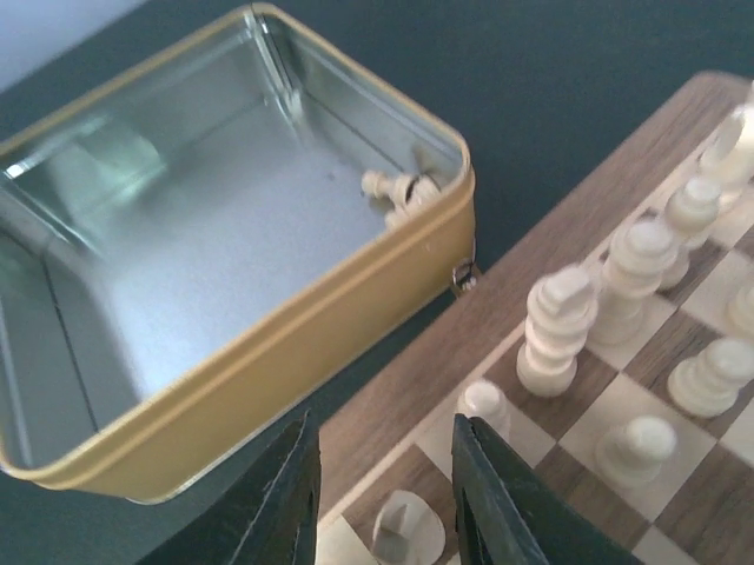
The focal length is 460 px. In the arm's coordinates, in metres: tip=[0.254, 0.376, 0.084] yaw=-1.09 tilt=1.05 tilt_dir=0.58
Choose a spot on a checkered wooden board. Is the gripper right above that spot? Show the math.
Checkered wooden board: at (692, 517)
Where the gripper would land: (415, 487)
Offset right in the image: about 0.072 m
Offset up in the image: about -0.011 m
Image right, in the arm's axes = (cos(yaw), sin(yaw)) = (cos(-1.09), sin(-1.09)) = (0.462, -0.887)
Image up, in the arm's axes = (-sin(yaw), cos(yaw)) = (0.887, 0.462)
Move = offset right * image right + offset up * image up = 0.072 * (0.462, -0.887) + (-0.011) * (0.887, 0.462) = (0.024, -0.069) m
New position = tip + move = (0.254, 0.376) + (0.024, -0.069) = (0.278, 0.307) m
Distance to move = sqrt(0.024^2 + (-0.069)^2) = 0.073 m
Lined up (within 0.02 m)? 0.073 >= 0.02, so no
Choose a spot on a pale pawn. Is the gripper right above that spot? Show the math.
Pale pawn: at (705, 383)
Where the gripper would land: (415, 487)
Offset right in the image: about 0.080 m
Offset up in the image: about 0.020 m
Image right, in the arm's axes = (cos(yaw), sin(yaw)) = (cos(-1.09), sin(-1.09)) = (0.462, -0.887)
Image up, in the arm's axes = (-sin(yaw), cos(yaw)) = (0.887, 0.462)
Move = offset right * image right + offset up * image up = 0.080 * (0.462, -0.887) + 0.020 * (0.887, 0.462) = (0.055, -0.062) m
New position = tip + move = (0.254, 0.376) + (0.055, -0.062) = (0.309, 0.314) m
Distance to move = sqrt(0.055^2 + (-0.062)^2) = 0.083 m
Lined up (within 0.02 m)? 0.083 >= 0.02, so no
